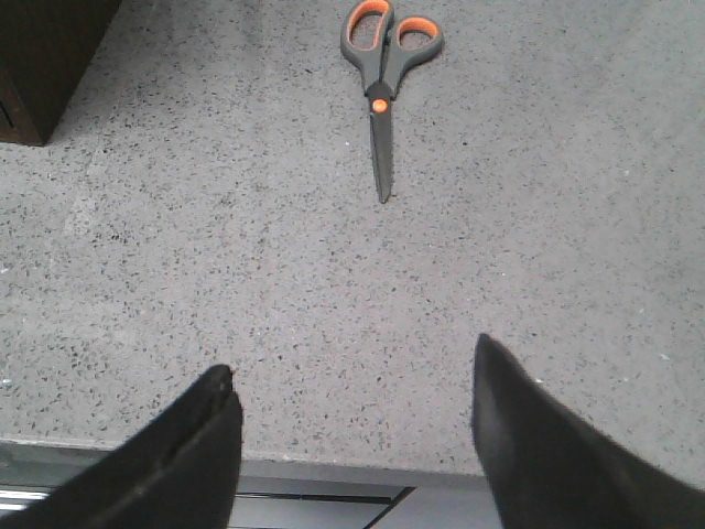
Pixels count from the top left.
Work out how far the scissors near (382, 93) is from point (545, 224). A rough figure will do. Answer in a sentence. Measured point to point, the scissors near (382, 93) and point (545, 224) are 14 centimetres apart.
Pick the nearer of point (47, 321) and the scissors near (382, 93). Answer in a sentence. Of point (47, 321) and the scissors near (382, 93), nearest the camera position is point (47, 321).
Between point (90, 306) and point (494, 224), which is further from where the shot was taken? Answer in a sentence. Of the two, point (494, 224) and point (90, 306), the farther is point (494, 224).
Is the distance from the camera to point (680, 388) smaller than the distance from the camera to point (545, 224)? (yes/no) Yes
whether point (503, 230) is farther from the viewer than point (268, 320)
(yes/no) Yes
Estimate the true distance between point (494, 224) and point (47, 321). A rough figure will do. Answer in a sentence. The distance from point (494, 224) to point (47, 321) is 26 centimetres.
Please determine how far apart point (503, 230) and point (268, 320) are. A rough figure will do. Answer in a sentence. Between point (503, 230) and point (268, 320), the distance is 16 centimetres.
